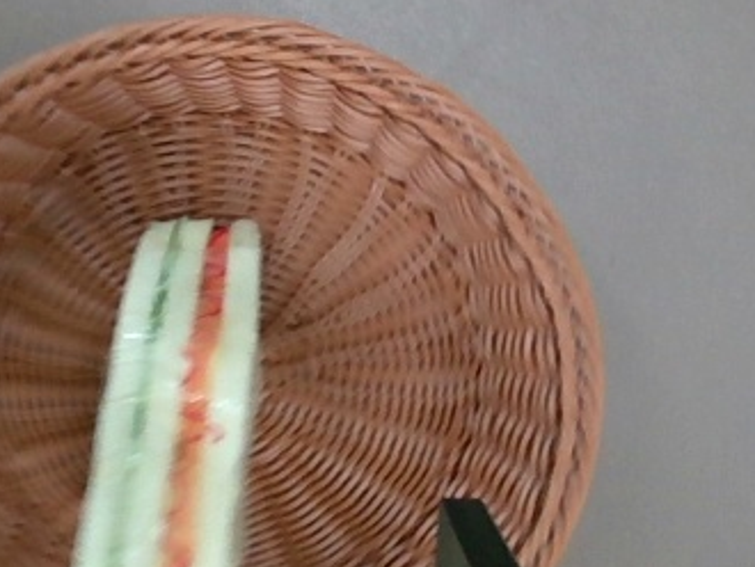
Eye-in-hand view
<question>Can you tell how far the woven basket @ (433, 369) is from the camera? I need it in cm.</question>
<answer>37.0 cm</answer>
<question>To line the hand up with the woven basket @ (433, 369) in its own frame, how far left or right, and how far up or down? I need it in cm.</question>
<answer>Right by 9.0 cm / down by 4.1 cm</answer>
